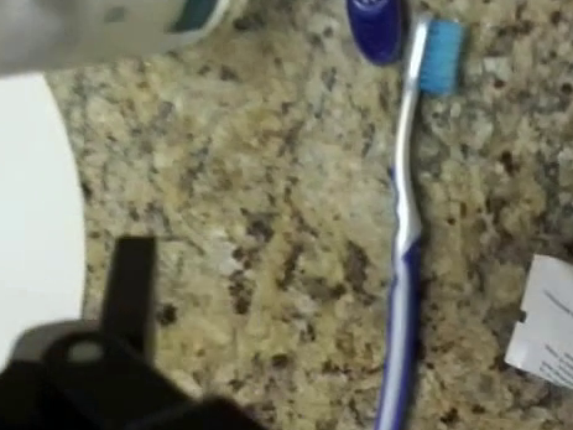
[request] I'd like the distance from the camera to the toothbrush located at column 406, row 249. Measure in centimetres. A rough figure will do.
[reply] 31 cm
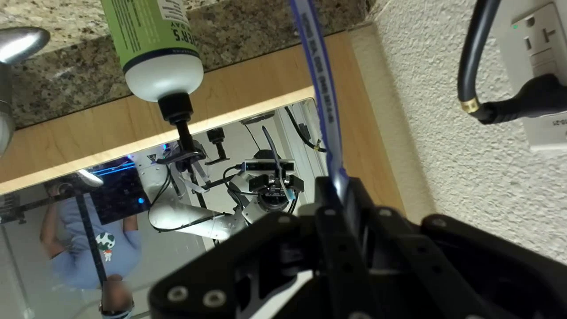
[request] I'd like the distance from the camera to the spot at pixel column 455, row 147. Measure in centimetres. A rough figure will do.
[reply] 34 cm
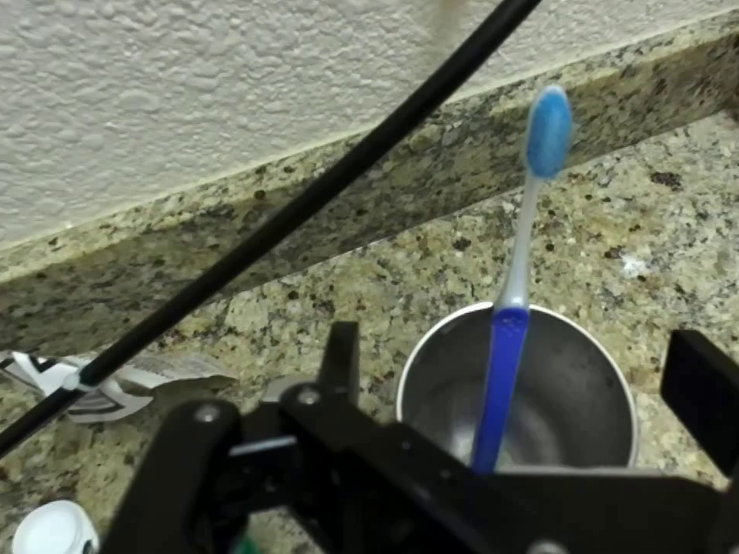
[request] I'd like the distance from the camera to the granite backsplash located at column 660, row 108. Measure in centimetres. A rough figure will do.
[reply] 36 cm
